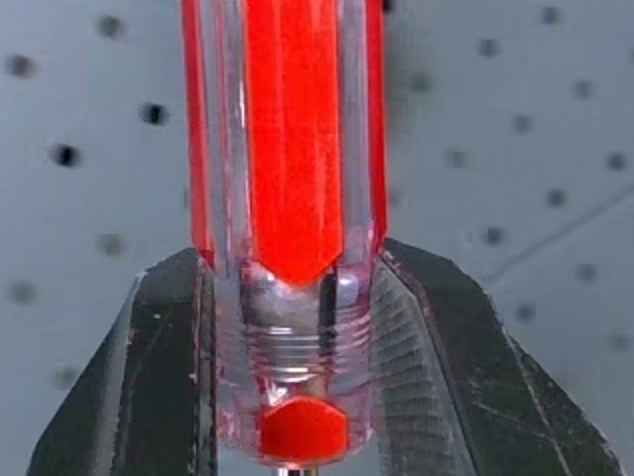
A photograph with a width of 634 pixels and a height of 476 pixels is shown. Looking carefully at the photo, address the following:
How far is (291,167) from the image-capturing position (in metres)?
0.09

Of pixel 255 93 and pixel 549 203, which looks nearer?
pixel 255 93

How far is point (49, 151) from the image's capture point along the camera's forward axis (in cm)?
20.6

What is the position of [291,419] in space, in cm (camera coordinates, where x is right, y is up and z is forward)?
(-0.3, -2.3, 10.0)

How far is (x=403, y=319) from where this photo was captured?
90 mm

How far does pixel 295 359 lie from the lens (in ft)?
0.32

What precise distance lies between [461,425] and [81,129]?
0.17 meters

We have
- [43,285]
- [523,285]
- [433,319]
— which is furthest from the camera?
[523,285]

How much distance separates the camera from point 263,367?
99 mm

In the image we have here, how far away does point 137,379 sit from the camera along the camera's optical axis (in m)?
0.07

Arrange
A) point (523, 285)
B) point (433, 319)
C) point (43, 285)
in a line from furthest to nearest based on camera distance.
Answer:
point (523, 285) > point (43, 285) > point (433, 319)

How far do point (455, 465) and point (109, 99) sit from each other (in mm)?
168

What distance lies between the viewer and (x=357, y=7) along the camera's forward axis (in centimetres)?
9.2

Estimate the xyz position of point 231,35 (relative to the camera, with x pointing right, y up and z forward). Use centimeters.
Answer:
(-1.0, 2.4, 9.1)

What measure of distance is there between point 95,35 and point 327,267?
14.2cm

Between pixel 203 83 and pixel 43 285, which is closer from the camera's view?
pixel 203 83

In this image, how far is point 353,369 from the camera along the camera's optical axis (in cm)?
10.1

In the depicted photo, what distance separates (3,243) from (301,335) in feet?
0.44

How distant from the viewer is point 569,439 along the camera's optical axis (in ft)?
0.23

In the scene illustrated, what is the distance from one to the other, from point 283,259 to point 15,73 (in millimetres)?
140

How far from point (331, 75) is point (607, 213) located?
20.5 cm

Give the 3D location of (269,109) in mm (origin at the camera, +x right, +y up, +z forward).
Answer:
(-6, 15, 92)
